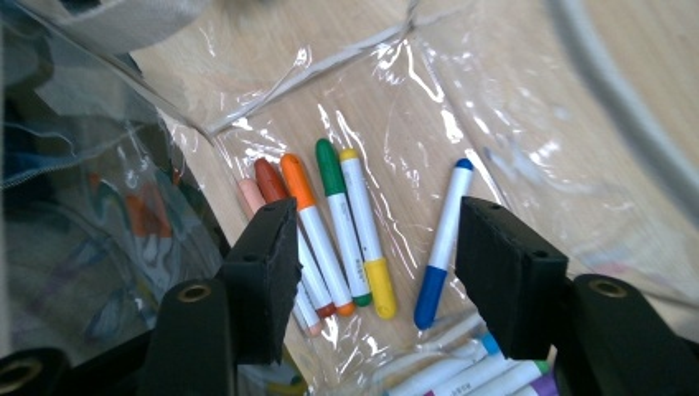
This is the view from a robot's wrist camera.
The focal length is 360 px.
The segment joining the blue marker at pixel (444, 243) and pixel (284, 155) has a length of 14 cm.
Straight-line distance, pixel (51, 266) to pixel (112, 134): 13 cm.
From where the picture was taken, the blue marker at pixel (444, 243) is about 28 cm away.
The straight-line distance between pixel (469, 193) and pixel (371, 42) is 15 cm.
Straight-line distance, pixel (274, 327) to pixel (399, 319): 23 cm.
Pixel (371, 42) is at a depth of 31 cm.
